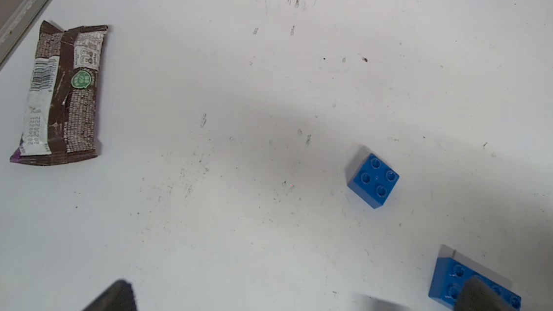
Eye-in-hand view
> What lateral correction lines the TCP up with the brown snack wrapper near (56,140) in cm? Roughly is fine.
Left: 19 centimeters
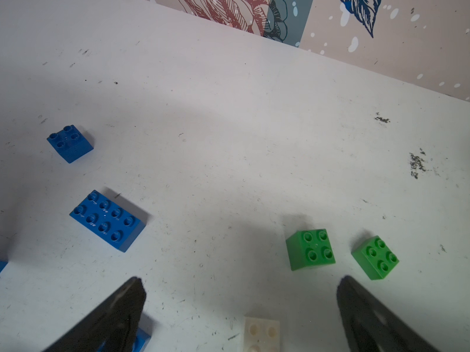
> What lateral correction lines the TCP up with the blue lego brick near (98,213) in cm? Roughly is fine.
Left: 15 centimeters
